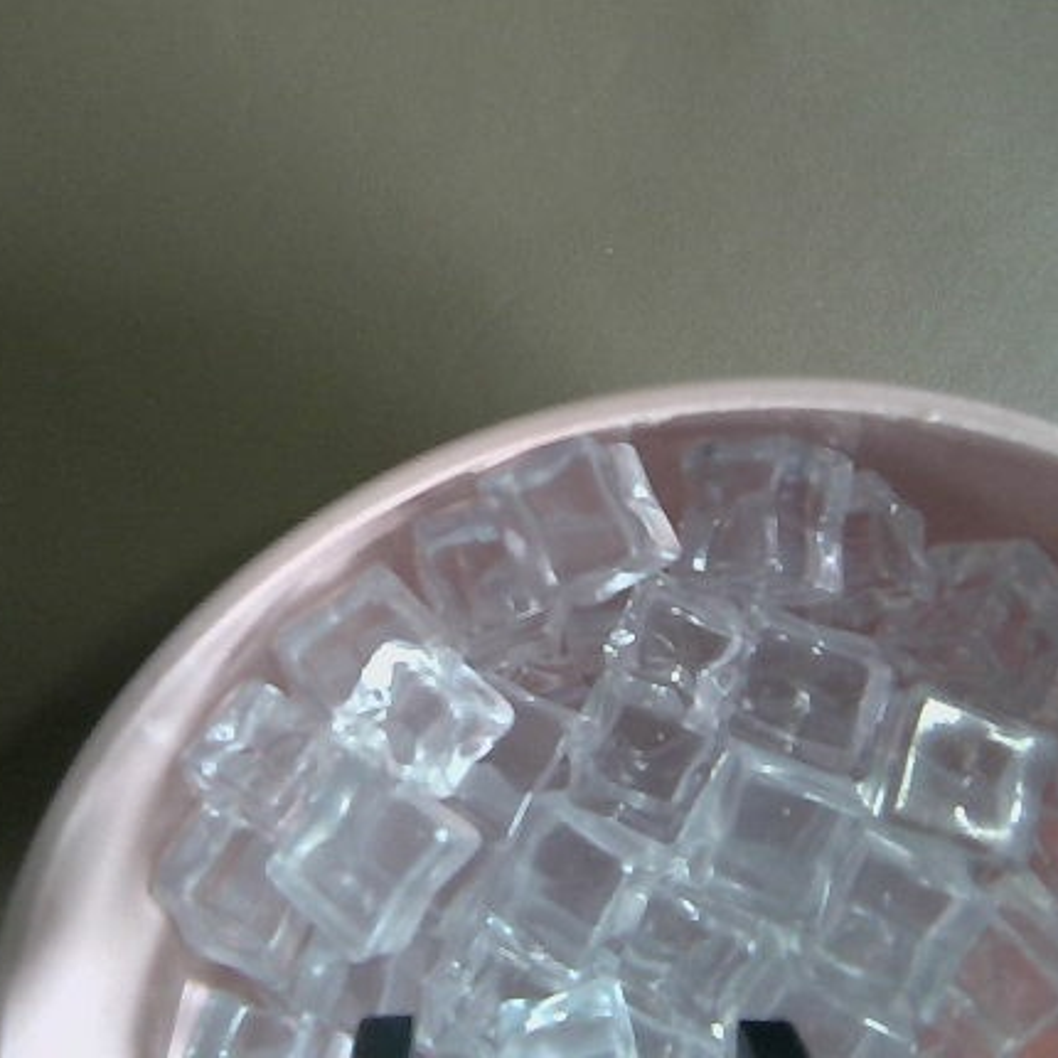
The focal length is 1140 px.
I'd like the distance from the camera to the ice near 421,712. Use centimeters. Answer in JSON.
Answer:
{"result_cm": 17.7}
Is the ice near 421,712 small enough across to fit a 4.8 centimeters opening? Answer in JSON.
Answer:
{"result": true}
